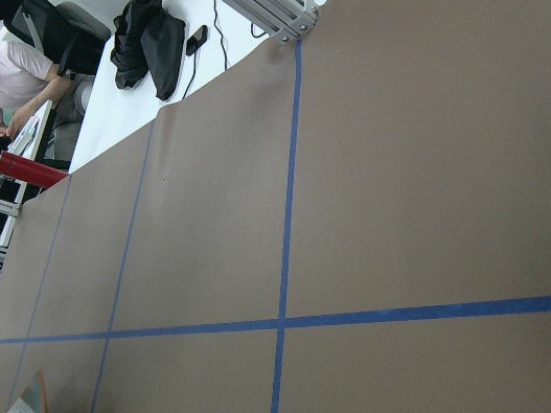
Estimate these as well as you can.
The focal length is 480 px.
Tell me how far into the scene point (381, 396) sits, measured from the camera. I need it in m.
Close to 0.389 metres.
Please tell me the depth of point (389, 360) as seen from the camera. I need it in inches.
Roughly 15.5 inches from the viewpoint.
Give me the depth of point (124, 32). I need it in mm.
Its depth is about 1298 millimetres.
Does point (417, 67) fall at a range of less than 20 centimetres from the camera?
nope
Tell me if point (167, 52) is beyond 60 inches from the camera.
nope
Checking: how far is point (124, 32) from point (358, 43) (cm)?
It comes to 95.2 centimetres.
